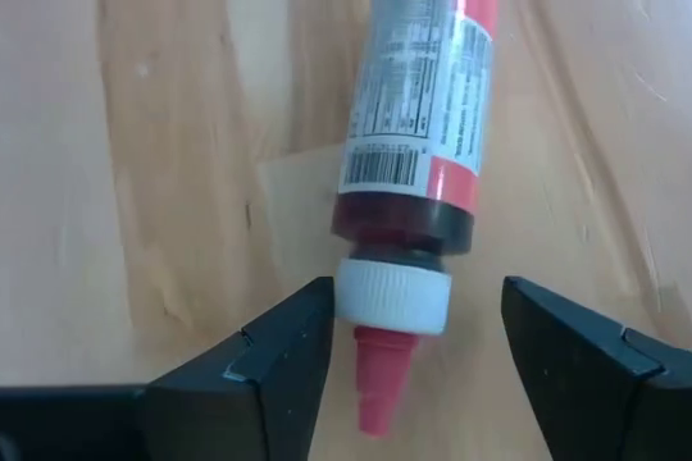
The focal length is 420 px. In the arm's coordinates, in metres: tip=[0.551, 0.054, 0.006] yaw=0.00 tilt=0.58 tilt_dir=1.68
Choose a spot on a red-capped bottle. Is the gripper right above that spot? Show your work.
Red-capped bottle: pixel (410, 167)
Where the gripper would land: (428, 301)
Offset right in the picture: about -0.004 m
Offset up in the picture: about 0.027 m
Picture right, in the arm's axes = (cos(yaw), sin(yaw)) = (cos(0.00), sin(0.00)) = (1.000, 0.000)
Picture up, in the arm's axes = (-sin(yaw), cos(yaw)) = (0.000, 1.000)
Move = offset right * picture right + offset up * picture up = -0.004 * (1.000, 0.000) + 0.027 * (0.000, 1.000) = (-0.004, 0.027) m
Target = tip + move = (0.551, 0.054) + (-0.004, 0.027) = (0.547, 0.081) m
Length of the move = sqrt((-0.004)^2 + 0.027^2) = 0.027 m
Lined up (within 0.02 m)? 0.027 >= 0.02, so no
